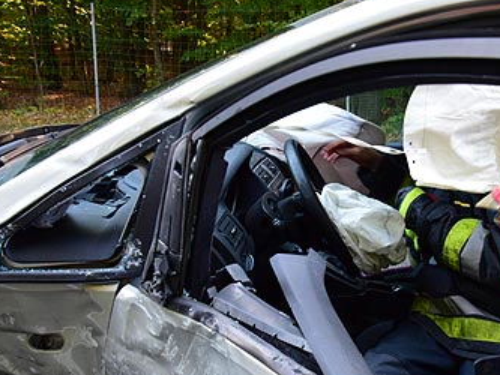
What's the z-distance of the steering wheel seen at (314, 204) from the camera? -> I'd say 219.2 centimetres.
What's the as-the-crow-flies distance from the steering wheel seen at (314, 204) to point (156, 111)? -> 52.8 centimetres or so.
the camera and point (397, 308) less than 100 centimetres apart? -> nope
